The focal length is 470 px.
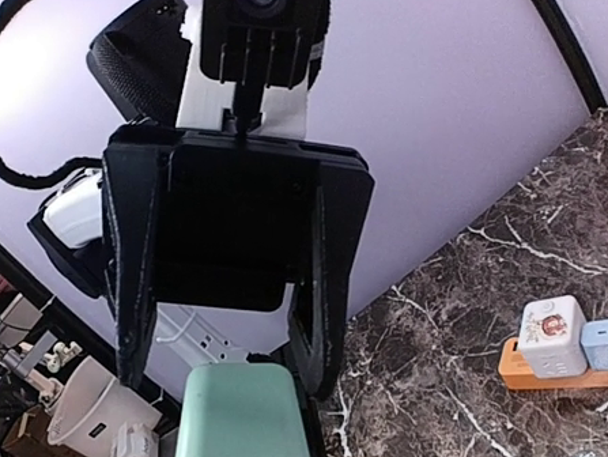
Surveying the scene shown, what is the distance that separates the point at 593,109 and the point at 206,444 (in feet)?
3.04

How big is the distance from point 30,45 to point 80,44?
8.6 centimetres

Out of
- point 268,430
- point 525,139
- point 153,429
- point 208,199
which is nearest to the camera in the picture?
point 268,430

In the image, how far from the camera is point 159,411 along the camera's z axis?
0.84 m

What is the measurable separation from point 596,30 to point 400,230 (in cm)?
49.6

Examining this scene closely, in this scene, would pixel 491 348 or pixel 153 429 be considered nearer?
pixel 491 348

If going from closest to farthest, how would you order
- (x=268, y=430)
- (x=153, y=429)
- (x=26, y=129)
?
(x=268, y=430) → (x=26, y=129) → (x=153, y=429)

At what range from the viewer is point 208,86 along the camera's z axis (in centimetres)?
17.1

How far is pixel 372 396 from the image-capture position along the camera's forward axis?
1.976ft

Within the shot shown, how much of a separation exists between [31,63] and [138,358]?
691mm

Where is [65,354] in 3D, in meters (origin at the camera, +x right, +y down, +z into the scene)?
(-0.684, 0.360, 1.190)

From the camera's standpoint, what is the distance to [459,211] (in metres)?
0.80

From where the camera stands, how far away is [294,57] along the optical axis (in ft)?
0.47

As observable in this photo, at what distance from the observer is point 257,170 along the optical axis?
0.16 m

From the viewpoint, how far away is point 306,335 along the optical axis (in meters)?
0.14

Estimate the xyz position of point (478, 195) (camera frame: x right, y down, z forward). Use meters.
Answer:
(0.309, -0.061, 0.790)

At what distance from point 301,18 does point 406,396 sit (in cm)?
52.6

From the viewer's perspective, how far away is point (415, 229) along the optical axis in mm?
793

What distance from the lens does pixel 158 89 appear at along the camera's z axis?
217 millimetres

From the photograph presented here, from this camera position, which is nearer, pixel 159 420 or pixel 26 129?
pixel 26 129

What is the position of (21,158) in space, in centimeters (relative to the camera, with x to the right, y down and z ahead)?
(-45.3, -12.2, 65.3)

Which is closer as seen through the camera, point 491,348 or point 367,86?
point 491,348

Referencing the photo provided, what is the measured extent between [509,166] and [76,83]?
28.95 inches
